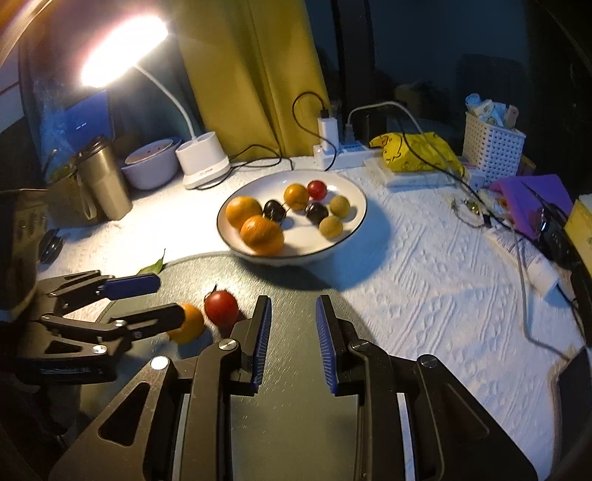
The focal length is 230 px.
What's the 3D distance the surface at column 392, row 108 to the surface at column 203, row 333? [m] Digits only.
0.43

Say how far the surface at column 377, row 57 is from the surface at column 158, row 171. [m] Digits only.
0.51

Which one is deeper in the image, the surface at column 158, row 171 or the surface at column 392, row 108?
surface at column 158, row 171

